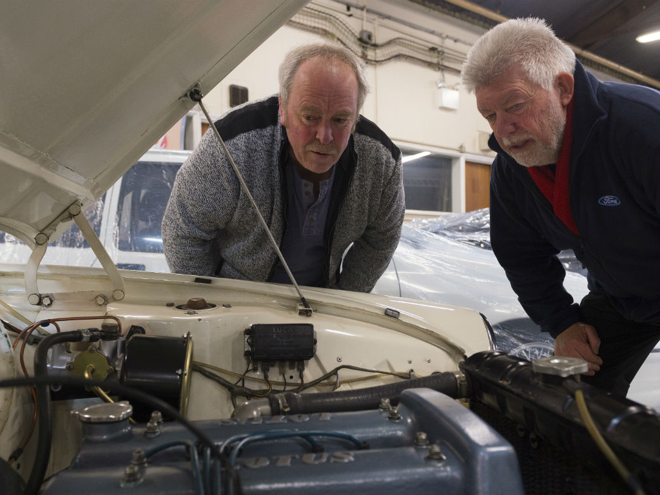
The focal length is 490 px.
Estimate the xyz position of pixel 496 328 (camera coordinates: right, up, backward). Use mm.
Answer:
(793, -387, -2408)

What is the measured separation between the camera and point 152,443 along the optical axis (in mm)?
704

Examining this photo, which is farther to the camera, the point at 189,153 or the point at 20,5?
the point at 189,153

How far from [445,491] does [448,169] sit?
6042 mm

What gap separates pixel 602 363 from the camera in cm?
174

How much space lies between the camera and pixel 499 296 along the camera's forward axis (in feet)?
8.25

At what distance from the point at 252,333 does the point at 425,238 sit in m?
1.91

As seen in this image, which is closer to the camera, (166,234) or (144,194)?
(166,234)

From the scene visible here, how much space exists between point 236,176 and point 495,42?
90cm

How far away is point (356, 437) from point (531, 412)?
266 mm

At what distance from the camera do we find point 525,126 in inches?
55.4

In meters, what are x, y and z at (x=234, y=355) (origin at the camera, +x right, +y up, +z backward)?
(-0.24, -0.27, -1.21)

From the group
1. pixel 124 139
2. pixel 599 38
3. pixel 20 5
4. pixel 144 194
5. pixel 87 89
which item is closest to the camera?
pixel 20 5

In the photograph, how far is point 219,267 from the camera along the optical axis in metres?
1.93

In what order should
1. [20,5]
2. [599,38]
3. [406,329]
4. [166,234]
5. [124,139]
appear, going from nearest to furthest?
[20,5], [124,139], [406,329], [166,234], [599,38]

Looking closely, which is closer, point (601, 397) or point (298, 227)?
point (601, 397)

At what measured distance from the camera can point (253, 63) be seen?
473 cm

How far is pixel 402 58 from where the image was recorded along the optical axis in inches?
227

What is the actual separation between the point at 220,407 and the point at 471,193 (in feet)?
18.8

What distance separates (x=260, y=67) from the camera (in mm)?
4759

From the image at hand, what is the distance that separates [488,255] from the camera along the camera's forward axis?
285 centimetres

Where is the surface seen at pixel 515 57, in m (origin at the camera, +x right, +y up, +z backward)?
(0.51, 0.52, -1.38)

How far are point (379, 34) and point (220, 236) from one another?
4.48m
